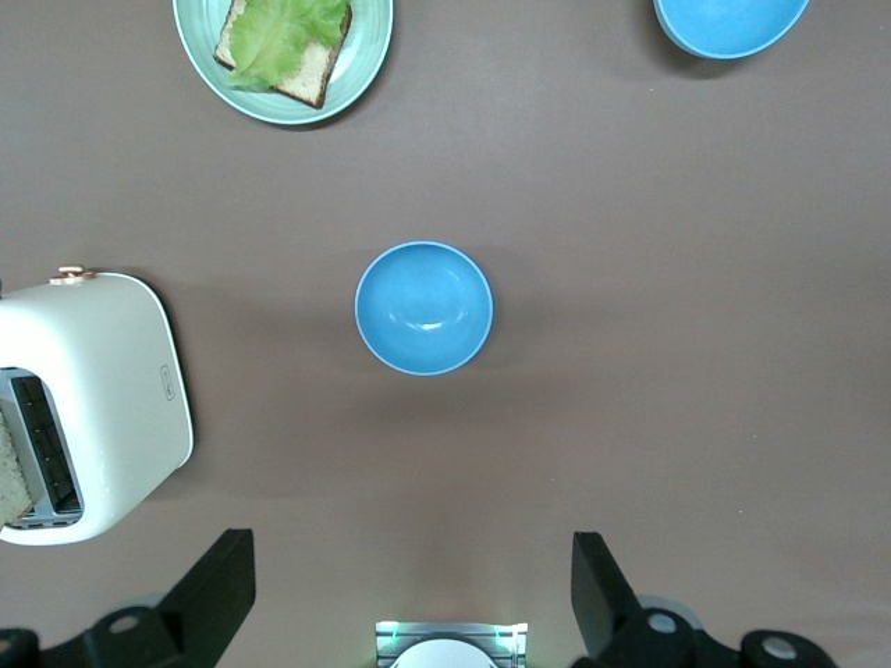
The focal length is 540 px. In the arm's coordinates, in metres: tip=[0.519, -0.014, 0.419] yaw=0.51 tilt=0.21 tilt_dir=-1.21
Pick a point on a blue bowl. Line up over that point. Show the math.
Blue bowl: at (422, 295)
Where the gripper would land: (451, 284)
Offset right in the image ~ -0.030 m
Offset up in the image ~ -0.013 m
Image right, in the arm's axes = (cos(yaw), sin(yaw)) = (cos(0.51), sin(0.51)) = (0.873, 0.488)
Image up, in the arm's axes = (-sin(yaw), cos(yaw)) = (-0.488, 0.873)
Move = offset right * image right + offset up * image up = -0.030 * (0.873, 0.488) + (-0.013) * (-0.488, 0.873) = (-0.020, -0.026) m
Target = tip + move = (0.519, -0.014) + (-0.020, -0.026) = (0.499, -0.040) m
Length of the move = sqrt((-0.020)**2 + (-0.026)**2) = 0.033 m
Lined up before moving (within 0.02 m)? 0.033 >= 0.02, so no
